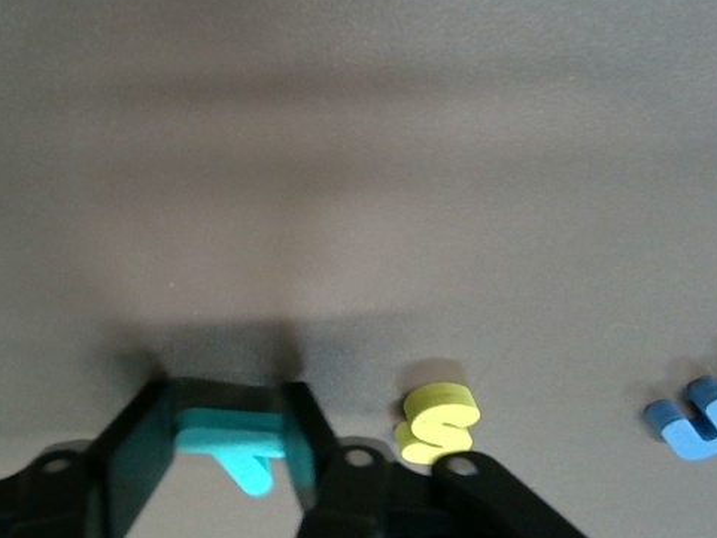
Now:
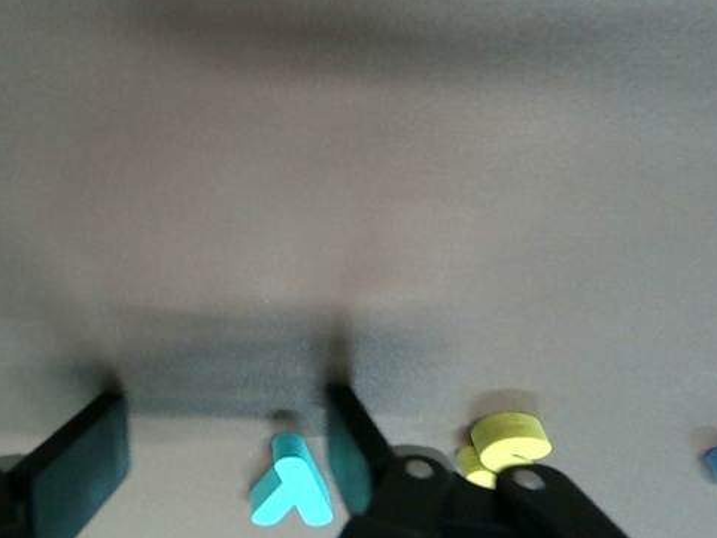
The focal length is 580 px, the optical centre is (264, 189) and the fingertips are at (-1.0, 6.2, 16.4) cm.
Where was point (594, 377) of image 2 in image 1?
[511, 338]
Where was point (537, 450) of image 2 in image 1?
[466, 417]
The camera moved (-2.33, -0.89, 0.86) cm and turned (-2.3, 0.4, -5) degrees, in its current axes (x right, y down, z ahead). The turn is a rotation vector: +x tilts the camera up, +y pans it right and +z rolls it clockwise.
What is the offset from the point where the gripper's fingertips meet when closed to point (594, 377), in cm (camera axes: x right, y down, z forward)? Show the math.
Match in image 1: (511, 338)
Lens distortion: small
Corrected for the turn = (511, 338) rotated by (2.3, -0.4, 5) degrees = (491, 333)
Parallax in x = 491 - 594 = -103 px
Pixels from centre = 491 - 264 = 227 px
Depth = (focal length * move right - pixels from centre * move ahead) / parallax = (580 * (-2.33) - 227 * 0.86) / (-103) = (-1351.4 - 195.22) / (-103) = -1546.62 / (-103) = 15.0 cm
Right of the camera = (x - centre x) * depth / focal length = (594 - 264) * 15.0 / 580 = 8.5 cm
Down from the camera = (y - centre y) * depth / focal length = (377 - 189) * 15.0 / 580 = 4.9 cm
From the fingertips = (right, down, depth) - fingertips = (8.5, 4.9, 15.0) - (-1.0, 6.2, 16.4) = (9.5, -1.3, -1.4) cm
Would closing now pinch that exact spot? no
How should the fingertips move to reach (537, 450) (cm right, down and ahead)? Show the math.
Match in image 1: (466, 417)
Lens distortion: small
Corrected for the turn = (466, 417) rotated by (2.3, -0.4, 5) degrees = (439, 406)
Parallax in x = 439 - 537 = -98 px
Pixels from centre = 439 - 264 = 175 px
Depth = (focal length * move right - pixels from centre * move ahead) / parallax = (580 * (-2.33) - 175 * 0.86) / (-98) = (-1351.4 - 150.5) / (-98) = -1501.9 / (-98) = 15.3 cm
Right of the camera ~ 7.3 cm
Down from the camera ~ 7.0 cm
From the fingertips = (right, down, depth) - fingertips = (7.3, 7.0, 15.3) - (-1.0, 6.2, 16.4) = (8.3, 0.8, -1.1) cm
Would closing now pinch that exact spot? no
